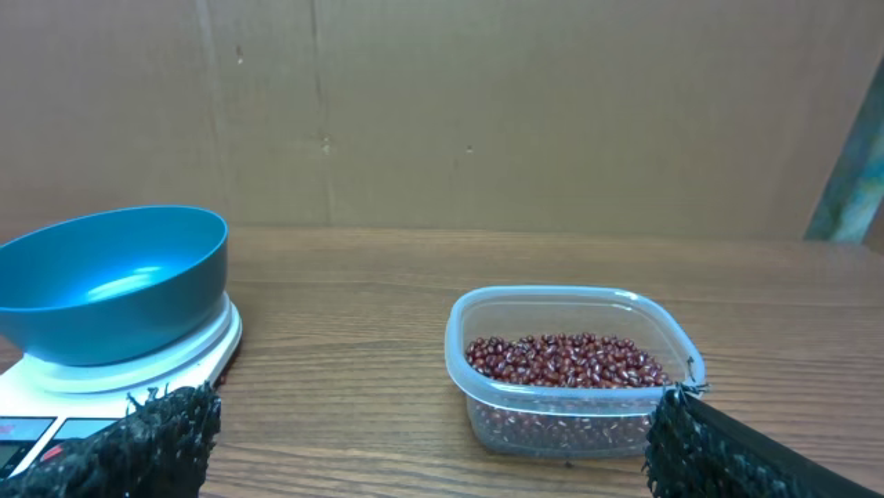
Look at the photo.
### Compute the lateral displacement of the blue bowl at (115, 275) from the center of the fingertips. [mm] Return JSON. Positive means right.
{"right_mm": -295}

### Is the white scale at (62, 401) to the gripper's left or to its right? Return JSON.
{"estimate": "left"}

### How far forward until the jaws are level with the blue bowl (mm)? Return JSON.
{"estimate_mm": 282}

